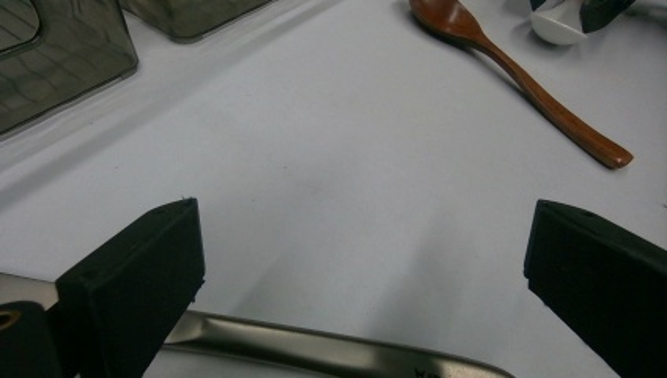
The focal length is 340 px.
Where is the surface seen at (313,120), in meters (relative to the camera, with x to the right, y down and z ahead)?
(-0.010, -0.035, 0.174)

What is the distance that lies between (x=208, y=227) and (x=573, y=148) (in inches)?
7.73

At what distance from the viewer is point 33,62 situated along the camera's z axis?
134 mm

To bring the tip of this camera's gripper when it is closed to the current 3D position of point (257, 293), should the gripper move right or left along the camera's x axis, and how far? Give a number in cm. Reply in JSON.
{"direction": "left", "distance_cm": 3.6}

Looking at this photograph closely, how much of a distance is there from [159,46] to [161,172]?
90mm

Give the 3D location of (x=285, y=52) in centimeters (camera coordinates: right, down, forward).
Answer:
(-2.9, -8.1, 20.3)

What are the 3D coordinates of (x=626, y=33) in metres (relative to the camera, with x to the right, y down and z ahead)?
(0.251, -0.133, 0.290)

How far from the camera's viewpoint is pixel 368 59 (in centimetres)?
21.2

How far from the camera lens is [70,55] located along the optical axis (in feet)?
0.471

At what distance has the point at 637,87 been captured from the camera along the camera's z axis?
0.241 m

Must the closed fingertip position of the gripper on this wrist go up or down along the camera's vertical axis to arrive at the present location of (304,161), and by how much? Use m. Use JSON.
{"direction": "up", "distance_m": 0.020}

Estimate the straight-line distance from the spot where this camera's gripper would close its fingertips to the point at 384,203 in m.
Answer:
0.039

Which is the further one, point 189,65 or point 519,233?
point 189,65

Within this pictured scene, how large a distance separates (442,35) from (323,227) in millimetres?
182

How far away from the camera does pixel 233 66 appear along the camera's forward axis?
0.189 m

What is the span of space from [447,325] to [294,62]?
0.159 metres

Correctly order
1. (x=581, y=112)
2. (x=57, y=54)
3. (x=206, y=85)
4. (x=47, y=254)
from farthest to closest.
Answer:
1. (x=581, y=112)
2. (x=206, y=85)
3. (x=57, y=54)
4. (x=47, y=254)

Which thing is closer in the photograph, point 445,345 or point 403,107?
point 445,345

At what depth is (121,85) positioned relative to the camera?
168 millimetres

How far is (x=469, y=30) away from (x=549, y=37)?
63 mm

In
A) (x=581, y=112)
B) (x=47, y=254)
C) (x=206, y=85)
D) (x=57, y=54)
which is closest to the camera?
(x=47, y=254)

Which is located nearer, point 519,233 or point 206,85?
point 519,233

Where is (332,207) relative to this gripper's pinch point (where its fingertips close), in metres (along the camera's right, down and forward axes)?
(-0.010, 0.000, 0.032)

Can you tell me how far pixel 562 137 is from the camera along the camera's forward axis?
7.70 inches

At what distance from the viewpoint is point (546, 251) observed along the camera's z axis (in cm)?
8.1

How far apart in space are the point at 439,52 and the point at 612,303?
0.200m

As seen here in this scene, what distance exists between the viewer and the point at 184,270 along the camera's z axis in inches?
3.01
